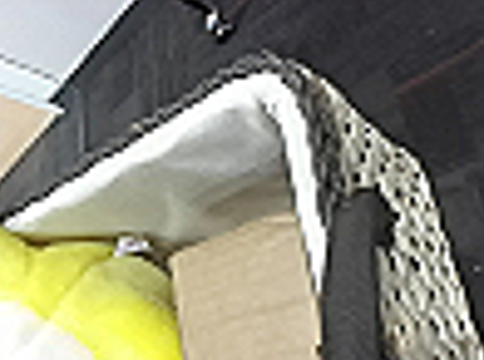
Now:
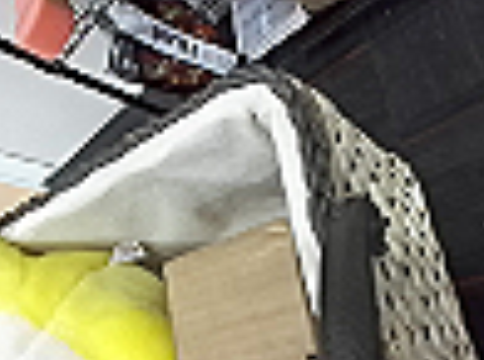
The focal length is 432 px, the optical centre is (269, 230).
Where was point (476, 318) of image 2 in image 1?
out of view
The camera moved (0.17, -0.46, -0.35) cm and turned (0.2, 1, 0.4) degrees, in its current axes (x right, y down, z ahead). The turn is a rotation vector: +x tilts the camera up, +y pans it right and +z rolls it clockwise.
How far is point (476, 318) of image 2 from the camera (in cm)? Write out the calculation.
Match in image 1: out of view, so can't triangulate
Depth by eye: about 81.0 cm
